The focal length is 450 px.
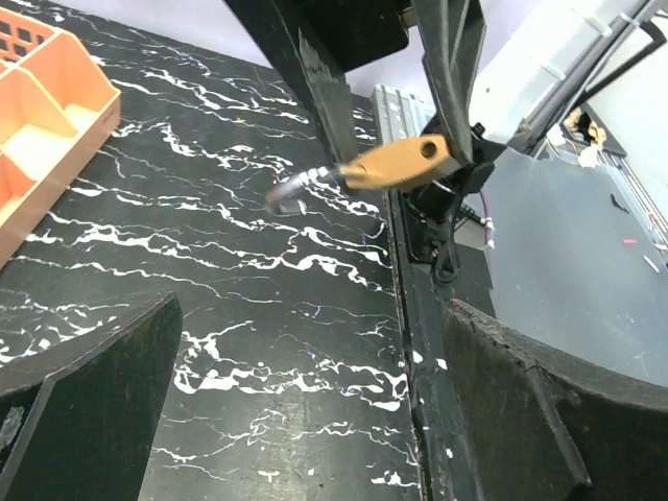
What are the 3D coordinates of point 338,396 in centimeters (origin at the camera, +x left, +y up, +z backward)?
(-0.4, -13.1, -40.6)

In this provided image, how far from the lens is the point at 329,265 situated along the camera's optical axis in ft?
1.641

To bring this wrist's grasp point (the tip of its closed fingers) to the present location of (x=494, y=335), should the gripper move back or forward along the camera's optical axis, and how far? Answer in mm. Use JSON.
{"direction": "back", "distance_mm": 38}

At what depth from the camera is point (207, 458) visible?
0.335m

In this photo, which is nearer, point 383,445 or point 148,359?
point 148,359

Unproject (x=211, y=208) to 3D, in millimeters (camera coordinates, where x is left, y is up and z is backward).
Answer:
(135, 46, -492)

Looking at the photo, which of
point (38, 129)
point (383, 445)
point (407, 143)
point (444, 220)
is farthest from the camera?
point (444, 220)

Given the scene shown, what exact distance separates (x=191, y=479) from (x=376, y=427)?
162 mm

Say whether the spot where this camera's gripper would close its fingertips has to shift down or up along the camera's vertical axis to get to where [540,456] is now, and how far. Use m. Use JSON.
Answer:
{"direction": "down", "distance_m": 0.021}

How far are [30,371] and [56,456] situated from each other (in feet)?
0.057

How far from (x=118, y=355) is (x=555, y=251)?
0.686 metres

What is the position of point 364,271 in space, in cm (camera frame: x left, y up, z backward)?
(-3.4, -2.4, -51.3)

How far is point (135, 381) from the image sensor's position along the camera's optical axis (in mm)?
112

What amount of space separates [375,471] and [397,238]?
0.278m

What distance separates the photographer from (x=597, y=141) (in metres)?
2.557

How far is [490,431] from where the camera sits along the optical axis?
0.112 meters

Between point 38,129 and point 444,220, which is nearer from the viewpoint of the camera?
point 38,129

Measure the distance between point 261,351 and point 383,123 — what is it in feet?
1.507

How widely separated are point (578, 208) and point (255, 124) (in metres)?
0.556

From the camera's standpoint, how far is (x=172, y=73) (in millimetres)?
620

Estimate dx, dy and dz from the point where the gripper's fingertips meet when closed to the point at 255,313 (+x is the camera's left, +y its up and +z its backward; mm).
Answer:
(67, -41, -279)

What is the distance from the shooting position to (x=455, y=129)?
19.1 centimetres

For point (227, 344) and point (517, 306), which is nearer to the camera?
point (227, 344)

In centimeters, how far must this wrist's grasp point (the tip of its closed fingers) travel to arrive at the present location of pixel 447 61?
11.5

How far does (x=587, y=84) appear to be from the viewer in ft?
2.475

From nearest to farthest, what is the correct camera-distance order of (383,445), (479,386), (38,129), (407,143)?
(479,386) → (407,143) → (383,445) → (38,129)

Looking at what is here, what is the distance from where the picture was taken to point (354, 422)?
39.6cm
